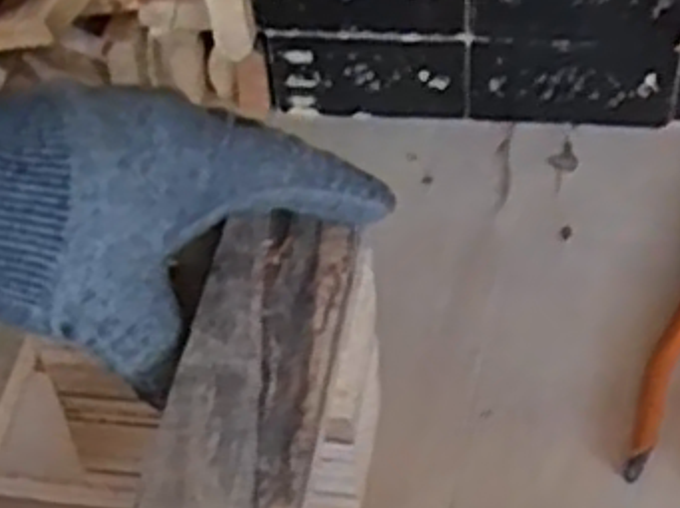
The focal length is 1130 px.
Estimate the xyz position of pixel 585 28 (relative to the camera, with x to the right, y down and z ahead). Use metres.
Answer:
(0.135, -0.124, 0.617)

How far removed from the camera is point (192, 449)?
0.357 m

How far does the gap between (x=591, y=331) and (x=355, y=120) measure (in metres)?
0.212

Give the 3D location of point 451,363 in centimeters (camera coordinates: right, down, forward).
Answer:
(5.4, 5.3, 54.3)

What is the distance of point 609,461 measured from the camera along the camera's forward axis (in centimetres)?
49.6

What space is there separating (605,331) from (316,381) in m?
0.225

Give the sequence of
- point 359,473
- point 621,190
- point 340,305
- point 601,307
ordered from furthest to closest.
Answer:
1. point 621,190
2. point 601,307
3. point 359,473
4. point 340,305

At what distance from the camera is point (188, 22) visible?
26.55 inches

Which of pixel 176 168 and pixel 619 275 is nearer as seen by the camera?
pixel 176 168

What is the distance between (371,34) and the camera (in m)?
0.647

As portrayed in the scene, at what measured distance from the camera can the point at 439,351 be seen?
548 mm

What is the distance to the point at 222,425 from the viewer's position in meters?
0.361

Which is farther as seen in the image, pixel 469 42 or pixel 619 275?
pixel 469 42

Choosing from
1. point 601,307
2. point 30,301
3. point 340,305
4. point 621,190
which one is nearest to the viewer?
point 30,301

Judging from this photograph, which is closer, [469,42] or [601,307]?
[601,307]

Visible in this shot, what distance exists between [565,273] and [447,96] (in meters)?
0.142

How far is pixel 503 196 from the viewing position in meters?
0.630

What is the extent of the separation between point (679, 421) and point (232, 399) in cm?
23.4

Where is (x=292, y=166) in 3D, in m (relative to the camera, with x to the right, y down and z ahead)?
(-0.017, -0.031, 0.399)

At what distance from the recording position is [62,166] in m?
0.358

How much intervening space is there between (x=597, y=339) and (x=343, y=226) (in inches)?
7.29

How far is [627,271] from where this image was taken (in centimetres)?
57.9

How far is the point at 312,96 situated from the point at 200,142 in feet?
1.026
